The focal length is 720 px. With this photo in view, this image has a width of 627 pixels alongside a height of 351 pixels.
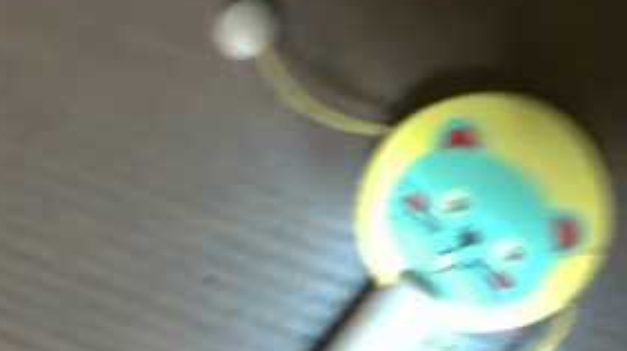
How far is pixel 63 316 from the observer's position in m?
0.184

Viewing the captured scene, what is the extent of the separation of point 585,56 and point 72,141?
117 mm

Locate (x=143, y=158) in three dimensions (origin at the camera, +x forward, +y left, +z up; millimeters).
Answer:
(170, 40, 4)

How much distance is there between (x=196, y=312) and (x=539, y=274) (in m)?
0.081

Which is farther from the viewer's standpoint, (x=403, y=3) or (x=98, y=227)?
(x=98, y=227)

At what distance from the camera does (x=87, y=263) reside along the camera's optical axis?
17.9cm

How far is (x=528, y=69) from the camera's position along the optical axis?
14.9cm

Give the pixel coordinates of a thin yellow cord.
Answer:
(307, 103)

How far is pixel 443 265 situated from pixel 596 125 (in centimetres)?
4.3

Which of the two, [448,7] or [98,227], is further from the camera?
[98,227]

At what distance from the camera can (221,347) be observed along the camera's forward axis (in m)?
0.177

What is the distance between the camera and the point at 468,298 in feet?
0.492

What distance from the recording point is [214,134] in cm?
16.5

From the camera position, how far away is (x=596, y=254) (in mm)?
153

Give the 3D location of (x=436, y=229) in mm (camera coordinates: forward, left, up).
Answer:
(148, -25, -11)

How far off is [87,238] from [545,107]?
0.111m

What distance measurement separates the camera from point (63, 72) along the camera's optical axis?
17.0 centimetres
